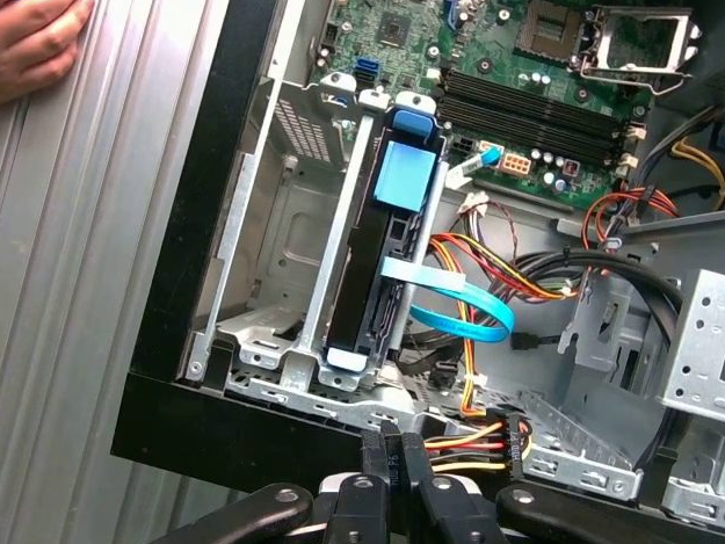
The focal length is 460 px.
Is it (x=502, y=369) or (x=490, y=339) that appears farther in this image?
(x=502, y=369)

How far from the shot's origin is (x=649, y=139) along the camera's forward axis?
0.344 metres

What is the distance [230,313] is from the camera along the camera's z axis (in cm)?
29.6

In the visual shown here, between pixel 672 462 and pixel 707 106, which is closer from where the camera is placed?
pixel 672 462

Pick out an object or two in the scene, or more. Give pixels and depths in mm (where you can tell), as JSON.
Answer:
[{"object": "light-blue cable", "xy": [486, 334]}, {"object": "disk", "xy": [365, 260], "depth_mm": 201}]

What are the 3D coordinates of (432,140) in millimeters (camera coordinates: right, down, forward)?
(31, -59, 205)

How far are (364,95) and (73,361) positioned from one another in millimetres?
318

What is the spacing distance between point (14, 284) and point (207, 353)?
0.272 meters

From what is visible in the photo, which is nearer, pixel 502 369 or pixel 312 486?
pixel 312 486

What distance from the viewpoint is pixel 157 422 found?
0.595 feet

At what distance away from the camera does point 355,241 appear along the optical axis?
201mm

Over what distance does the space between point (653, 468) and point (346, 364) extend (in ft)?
0.442

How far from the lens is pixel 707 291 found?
0.192m

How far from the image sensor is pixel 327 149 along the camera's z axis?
0.977 ft

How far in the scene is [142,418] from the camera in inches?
7.14

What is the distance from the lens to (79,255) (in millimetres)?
359

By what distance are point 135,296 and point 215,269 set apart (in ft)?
0.684

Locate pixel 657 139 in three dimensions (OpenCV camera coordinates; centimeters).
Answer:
(22.3, -10.0, 34.4)
